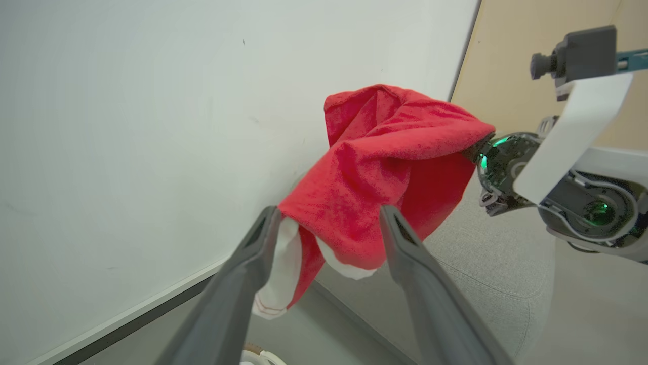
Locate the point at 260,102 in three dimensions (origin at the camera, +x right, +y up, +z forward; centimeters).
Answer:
(-15.3, 22.0, 58.7)

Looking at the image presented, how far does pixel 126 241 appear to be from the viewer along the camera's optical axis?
1.561 feet

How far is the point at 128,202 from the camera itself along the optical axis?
1.487 ft

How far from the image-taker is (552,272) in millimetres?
427

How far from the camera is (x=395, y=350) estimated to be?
539mm

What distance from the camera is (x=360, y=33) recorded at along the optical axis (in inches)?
29.09

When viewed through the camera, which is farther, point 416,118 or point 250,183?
point 250,183

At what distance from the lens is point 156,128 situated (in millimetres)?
442

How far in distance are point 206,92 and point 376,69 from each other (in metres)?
0.615

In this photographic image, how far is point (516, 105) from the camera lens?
1.281m

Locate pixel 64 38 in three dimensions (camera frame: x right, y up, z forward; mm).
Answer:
(-356, 214, 308)

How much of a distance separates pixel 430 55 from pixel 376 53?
0.460 meters

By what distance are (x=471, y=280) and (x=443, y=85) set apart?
1.342m

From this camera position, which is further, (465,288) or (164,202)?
(164,202)

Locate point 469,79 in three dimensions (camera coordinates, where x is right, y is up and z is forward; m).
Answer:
(0.806, 0.645, 1.361)

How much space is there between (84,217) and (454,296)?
564 mm

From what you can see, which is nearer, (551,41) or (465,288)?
(465,288)

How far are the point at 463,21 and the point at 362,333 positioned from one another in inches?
62.14

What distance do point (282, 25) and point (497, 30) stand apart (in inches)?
49.42

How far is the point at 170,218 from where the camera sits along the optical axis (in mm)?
528

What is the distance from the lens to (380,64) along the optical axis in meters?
0.876

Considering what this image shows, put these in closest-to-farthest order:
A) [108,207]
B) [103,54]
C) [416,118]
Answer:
[416,118] → [103,54] → [108,207]

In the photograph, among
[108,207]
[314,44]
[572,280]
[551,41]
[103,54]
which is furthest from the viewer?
[551,41]
